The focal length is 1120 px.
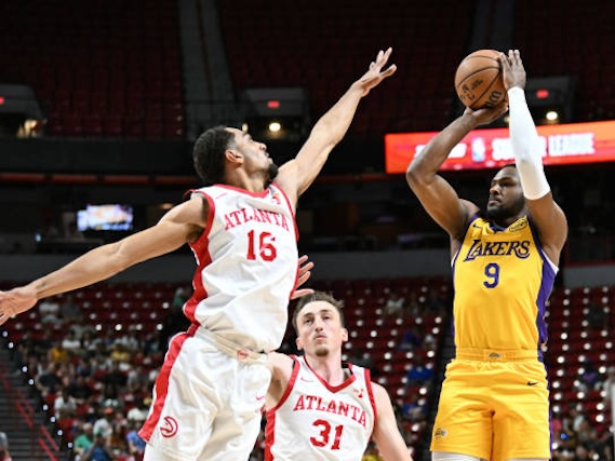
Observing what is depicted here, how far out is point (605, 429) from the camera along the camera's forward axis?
1621 centimetres

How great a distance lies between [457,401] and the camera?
5569 mm

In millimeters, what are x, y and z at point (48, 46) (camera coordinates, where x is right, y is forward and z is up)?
(-5606, 24310, 3971)

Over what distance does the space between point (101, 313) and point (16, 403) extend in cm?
381

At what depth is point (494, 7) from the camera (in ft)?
85.0

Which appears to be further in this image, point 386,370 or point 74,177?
point 74,177

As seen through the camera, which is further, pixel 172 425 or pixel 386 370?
pixel 386 370

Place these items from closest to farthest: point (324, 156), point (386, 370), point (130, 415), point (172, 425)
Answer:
point (172, 425) → point (324, 156) → point (130, 415) → point (386, 370)

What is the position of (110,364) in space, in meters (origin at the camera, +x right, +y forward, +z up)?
(-3.15, 17.99, -2.14)

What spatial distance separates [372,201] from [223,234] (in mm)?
20563

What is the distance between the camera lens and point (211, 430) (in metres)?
4.61

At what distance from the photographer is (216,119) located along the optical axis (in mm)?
22989

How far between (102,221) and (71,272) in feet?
65.8

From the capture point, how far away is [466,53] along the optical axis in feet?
81.4

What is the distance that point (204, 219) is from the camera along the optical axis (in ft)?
15.5

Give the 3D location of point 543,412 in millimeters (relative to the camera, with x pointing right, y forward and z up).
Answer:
(1158, 5525, -898)

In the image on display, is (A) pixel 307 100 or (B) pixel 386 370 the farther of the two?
(A) pixel 307 100

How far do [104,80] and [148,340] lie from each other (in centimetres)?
673

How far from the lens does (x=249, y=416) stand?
4.65 m

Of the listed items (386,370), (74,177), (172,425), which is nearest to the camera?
(172,425)

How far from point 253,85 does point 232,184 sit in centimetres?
1929

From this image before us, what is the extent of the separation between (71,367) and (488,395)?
42.6 feet

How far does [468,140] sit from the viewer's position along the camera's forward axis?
2148 centimetres
